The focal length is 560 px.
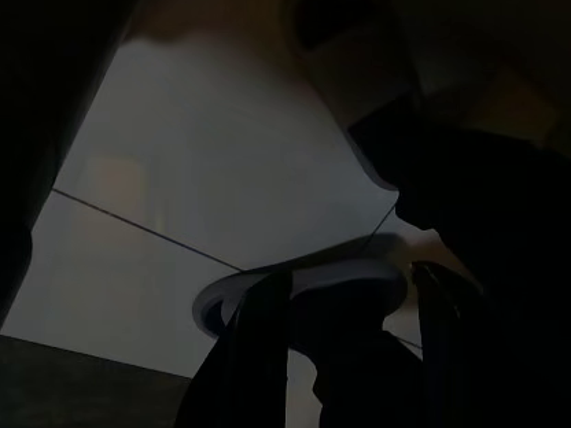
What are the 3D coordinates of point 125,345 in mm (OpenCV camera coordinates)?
(-215, 176, 767)

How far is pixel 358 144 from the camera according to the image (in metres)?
0.587

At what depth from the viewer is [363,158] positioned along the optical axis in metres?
0.603

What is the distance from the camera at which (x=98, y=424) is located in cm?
82.2

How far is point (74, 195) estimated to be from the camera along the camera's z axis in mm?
645

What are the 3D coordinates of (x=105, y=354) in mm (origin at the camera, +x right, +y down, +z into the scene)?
(-243, 189, 768)

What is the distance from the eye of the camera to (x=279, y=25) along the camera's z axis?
56.5 centimetres

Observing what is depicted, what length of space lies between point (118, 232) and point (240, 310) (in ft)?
2.017

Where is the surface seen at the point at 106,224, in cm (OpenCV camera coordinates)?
(-21.2, 1.1, 67.2)

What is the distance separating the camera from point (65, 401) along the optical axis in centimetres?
79.5

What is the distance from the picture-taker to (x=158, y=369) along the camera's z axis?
31.36 inches

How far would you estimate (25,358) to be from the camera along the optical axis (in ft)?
2.473

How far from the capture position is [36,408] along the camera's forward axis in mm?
792

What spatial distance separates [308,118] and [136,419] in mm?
517

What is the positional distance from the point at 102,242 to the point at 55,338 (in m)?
0.162

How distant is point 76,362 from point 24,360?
0.065 m

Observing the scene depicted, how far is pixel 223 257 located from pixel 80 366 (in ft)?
0.854
